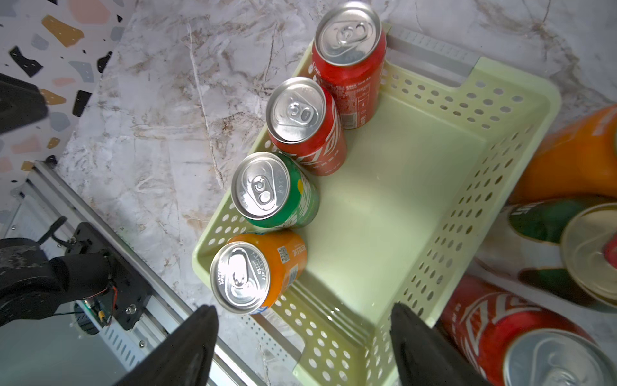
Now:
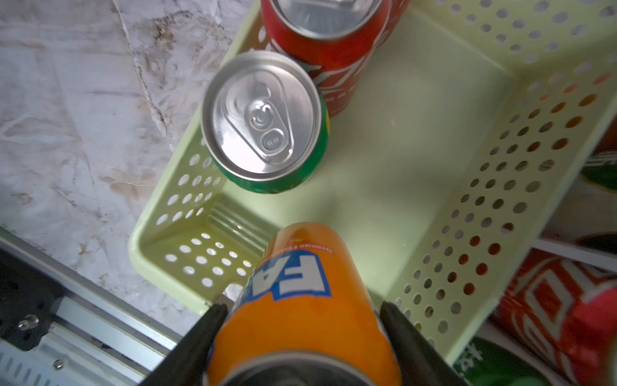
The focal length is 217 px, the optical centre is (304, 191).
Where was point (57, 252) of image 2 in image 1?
[153, 263]
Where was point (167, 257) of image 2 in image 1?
[211, 266]
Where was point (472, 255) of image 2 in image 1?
[428, 285]
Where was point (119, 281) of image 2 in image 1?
[184, 288]
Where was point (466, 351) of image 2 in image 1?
hidden
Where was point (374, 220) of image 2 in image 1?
[365, 255]
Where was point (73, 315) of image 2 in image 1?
[154, 309]
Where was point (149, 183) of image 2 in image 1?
[209, 220]
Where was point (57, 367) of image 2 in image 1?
[140, 345]
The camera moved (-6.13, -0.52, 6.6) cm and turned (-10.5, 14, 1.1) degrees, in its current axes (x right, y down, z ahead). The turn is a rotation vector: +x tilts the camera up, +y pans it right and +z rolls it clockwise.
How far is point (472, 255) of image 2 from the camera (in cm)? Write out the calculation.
Match in image 1: (428, 285)
Lens distortion: small, but non-square pixels can throw off triangulation
Depth ≈ 15.5 cm
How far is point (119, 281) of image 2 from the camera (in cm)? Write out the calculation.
Match in image 1: (184, 288)
Lens distortion: small, but non-square pixels can throw off triangulation
Depth ≈ 22.7 cm
